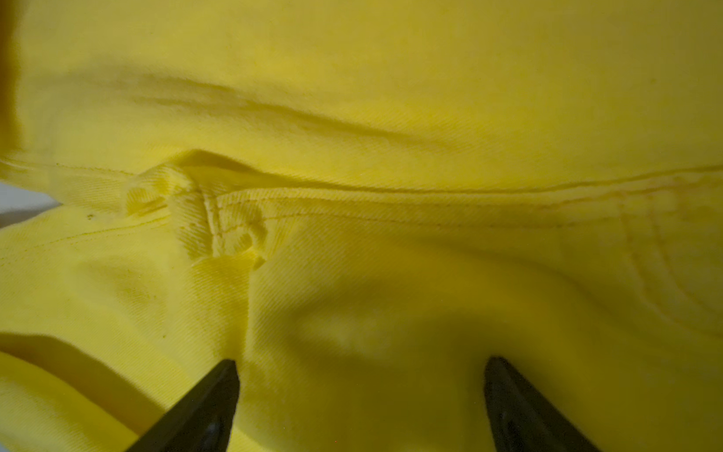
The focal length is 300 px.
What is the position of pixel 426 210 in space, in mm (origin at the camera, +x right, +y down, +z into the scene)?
(22, -5, 99)

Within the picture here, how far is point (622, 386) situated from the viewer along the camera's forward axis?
0.084 meters

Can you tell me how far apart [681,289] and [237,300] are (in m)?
0.139

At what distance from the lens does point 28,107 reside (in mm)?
172

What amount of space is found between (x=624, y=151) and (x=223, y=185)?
0.411ft

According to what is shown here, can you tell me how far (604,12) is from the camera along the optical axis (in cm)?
8.1

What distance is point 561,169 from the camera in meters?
0.086

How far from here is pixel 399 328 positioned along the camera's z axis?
0.098 metres

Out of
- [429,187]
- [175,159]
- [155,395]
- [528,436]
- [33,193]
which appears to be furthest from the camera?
[33,193]

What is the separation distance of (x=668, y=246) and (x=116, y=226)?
210 mm

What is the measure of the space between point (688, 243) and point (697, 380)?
1.30 inches

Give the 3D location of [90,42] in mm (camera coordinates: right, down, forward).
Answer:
(-149, -94, 156)

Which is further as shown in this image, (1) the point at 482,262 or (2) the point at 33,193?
(2) the point at 33,193

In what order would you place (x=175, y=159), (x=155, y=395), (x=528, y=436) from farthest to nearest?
(x=155, y=395) > (x=175, y=159) > (x=528, y=436)

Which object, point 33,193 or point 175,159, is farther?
point 33,193

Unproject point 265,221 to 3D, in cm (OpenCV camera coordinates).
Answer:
(-3.5, -0.2, 10.9)

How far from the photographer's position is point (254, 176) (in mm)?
113

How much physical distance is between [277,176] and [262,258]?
3.0cm

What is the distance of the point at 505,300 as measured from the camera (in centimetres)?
9.0

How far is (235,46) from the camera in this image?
12.1cm

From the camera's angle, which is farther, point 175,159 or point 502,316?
point 175,159

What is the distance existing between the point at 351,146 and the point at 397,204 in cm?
2.5

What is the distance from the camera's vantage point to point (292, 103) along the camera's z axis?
11.3 cm
